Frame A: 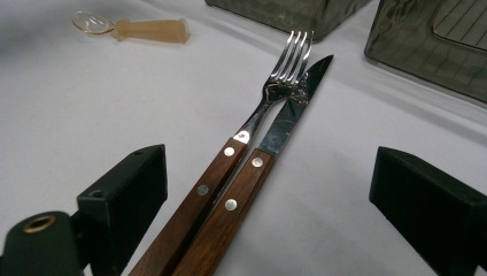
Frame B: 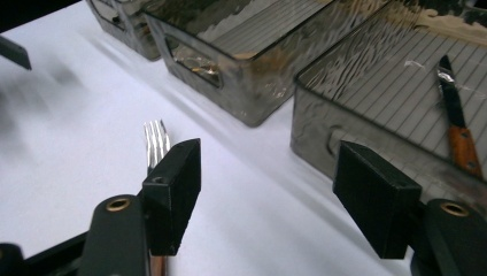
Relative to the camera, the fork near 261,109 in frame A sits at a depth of 17 centimetres.
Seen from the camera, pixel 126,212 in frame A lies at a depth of 7 centimetres.
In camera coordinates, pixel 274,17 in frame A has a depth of 22 centimetres.
